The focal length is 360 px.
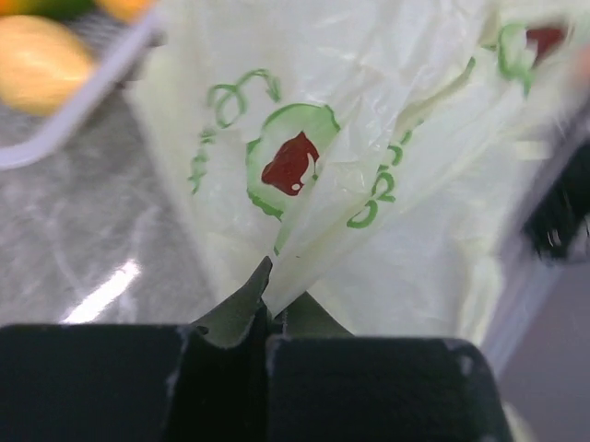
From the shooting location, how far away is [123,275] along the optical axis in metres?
0.324

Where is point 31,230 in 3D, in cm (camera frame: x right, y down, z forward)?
(-22.6, 0.6, 30.8)

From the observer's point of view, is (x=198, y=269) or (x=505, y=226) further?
(x=505, y=226)

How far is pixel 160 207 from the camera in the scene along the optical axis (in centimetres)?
34.3

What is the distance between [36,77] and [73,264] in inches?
5.99

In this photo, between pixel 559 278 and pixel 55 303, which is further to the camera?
pixel 559 278

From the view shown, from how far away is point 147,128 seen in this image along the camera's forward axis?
34.8 cm

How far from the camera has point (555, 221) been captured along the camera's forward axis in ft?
1.570

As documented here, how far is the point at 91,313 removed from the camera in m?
0.312

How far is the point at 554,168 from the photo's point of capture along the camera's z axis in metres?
0.508

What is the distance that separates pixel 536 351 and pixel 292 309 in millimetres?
487

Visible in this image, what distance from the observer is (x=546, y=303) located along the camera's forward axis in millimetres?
463

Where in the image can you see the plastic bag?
(304,267)

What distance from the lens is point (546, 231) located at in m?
0.472

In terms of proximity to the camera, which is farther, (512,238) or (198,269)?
(512,238)

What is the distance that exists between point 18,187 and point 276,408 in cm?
37.0

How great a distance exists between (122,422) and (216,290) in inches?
12.84

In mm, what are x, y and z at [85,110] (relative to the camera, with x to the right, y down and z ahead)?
(-139, -76, 238)
